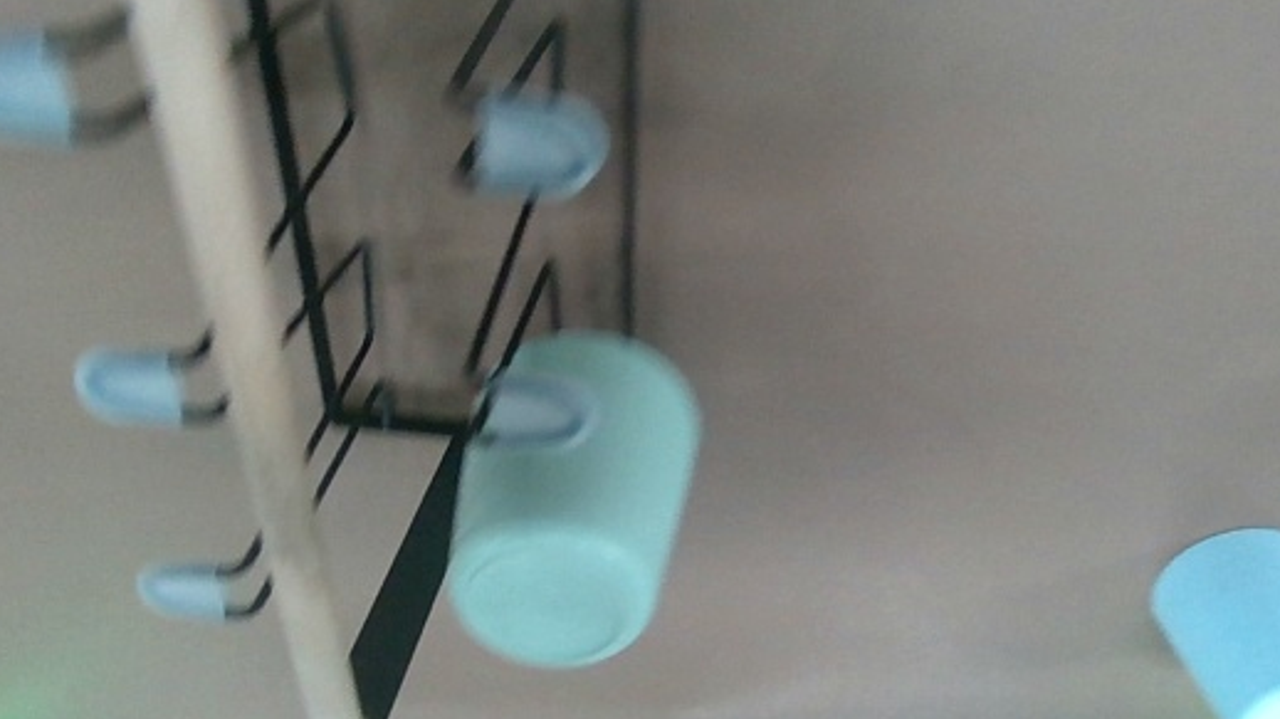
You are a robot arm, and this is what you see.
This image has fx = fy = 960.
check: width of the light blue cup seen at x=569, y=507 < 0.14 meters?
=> yep
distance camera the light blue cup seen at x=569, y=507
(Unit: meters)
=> 0.267 meters
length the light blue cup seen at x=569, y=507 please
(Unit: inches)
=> 4.3 inches
